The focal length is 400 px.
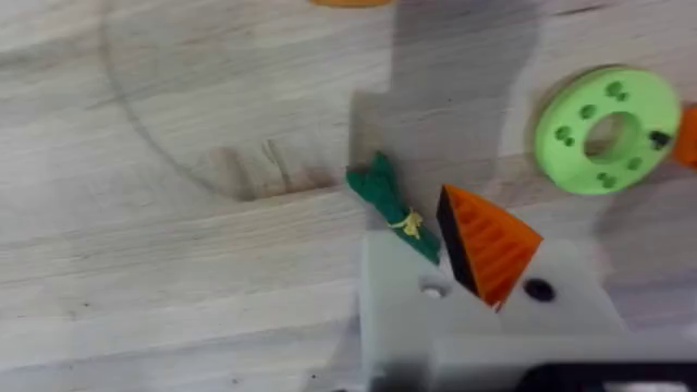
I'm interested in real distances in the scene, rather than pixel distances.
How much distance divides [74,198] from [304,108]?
0.665ft

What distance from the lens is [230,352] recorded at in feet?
1.223

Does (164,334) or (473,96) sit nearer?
(473,96)

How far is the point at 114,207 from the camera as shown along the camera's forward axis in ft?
1.060

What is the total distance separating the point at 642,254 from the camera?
333 millimetres

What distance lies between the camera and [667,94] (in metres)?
0.269

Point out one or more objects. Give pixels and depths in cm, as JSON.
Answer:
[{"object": "dark-green vegetable", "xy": [393, 207], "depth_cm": 29.9}]

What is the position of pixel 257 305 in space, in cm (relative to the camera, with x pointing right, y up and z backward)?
(-7.9, -9.4, -35.5)

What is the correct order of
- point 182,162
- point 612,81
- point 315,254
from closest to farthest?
point 612,81 → point 182,162 → point 315,254

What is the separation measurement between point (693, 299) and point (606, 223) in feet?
0.387

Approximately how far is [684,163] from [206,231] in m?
0.362

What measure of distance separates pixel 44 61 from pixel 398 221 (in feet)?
0.924

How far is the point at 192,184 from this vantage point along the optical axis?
316 mm

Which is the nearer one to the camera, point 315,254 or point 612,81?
point 612,81

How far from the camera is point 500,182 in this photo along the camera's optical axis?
1.023 ft

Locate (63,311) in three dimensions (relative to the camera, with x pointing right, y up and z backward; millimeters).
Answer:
(-255, -101, -358)

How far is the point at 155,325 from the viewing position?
36.2 cm

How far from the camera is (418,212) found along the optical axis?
32.0cm
